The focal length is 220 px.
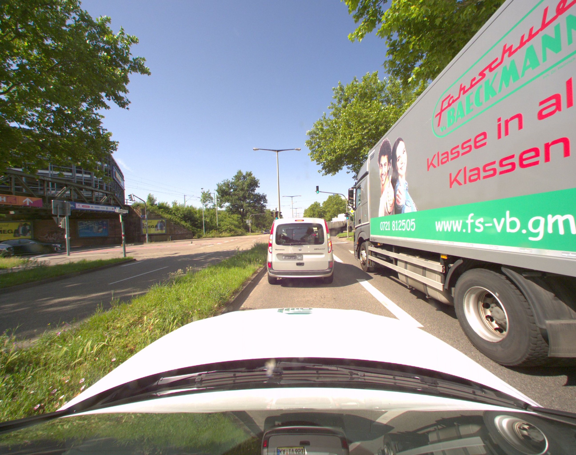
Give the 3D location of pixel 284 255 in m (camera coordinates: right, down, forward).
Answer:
(-0.19, 0.74, 5.54)

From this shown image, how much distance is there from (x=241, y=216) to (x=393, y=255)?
235 feet

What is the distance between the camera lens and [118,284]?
689 cm

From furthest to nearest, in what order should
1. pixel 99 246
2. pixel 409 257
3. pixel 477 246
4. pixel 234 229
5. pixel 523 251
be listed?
pixel 234 229 > pixel 99 246 > pixel 409 257 > pixel 477 246 > pixel 523 251

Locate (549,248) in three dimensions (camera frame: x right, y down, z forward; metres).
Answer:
(2.12, 0.18, 1.78)

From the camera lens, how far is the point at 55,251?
2245 centimetres

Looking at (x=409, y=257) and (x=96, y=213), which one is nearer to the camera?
(x=409, y=257)

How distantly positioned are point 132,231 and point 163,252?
2534 cm

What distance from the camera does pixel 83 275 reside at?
9308mm

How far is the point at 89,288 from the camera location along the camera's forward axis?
6563 millimetres

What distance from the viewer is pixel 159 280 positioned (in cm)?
713

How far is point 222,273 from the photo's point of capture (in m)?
6.05

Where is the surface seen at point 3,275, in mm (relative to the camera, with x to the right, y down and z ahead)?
(-12210, 2070, 9120)

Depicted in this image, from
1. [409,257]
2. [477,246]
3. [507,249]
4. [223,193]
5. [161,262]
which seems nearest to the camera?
[507,249]

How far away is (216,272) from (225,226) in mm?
46392

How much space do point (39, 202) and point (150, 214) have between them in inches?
571

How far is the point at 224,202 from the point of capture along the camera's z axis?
72112mm

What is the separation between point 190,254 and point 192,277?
11.5 meters

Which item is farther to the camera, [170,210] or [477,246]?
[170,210]

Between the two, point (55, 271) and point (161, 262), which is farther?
point (161, 262)

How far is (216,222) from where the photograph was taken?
54.3m

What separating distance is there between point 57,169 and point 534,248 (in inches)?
702

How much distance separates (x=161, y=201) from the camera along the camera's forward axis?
43631mm
